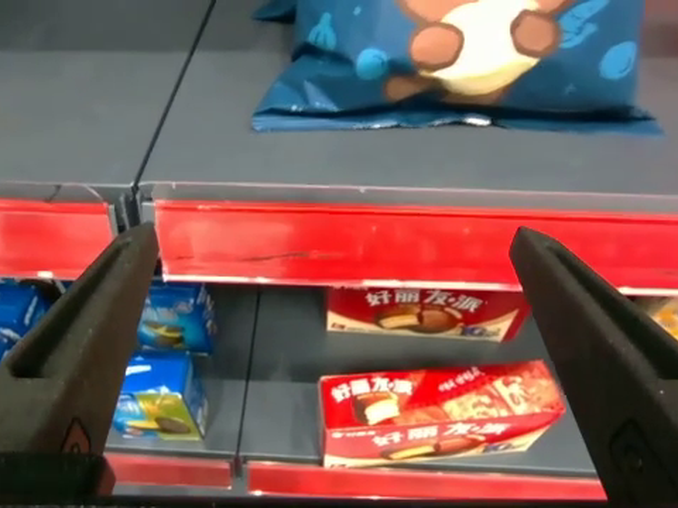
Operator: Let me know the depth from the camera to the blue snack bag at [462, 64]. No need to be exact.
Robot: approximately 218 mm
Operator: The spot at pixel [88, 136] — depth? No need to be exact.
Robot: approximately 237 mm
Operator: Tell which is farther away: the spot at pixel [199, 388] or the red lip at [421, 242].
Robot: the spot at pixel [199, 388]
